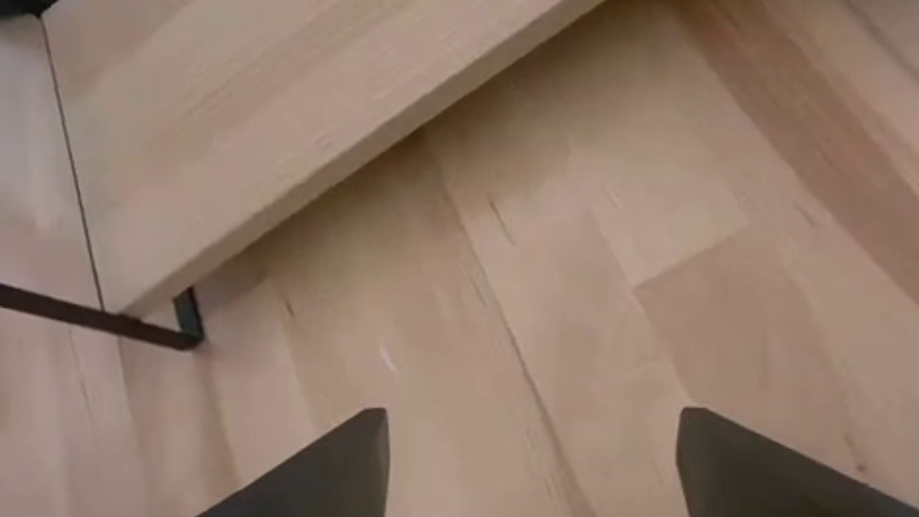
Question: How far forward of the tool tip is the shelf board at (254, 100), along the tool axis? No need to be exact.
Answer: ~17 cm

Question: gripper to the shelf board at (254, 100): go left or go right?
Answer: left

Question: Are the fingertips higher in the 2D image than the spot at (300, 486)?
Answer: yes

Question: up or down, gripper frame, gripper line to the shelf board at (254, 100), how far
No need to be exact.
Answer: up 5 cm

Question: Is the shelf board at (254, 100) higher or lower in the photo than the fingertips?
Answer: higher

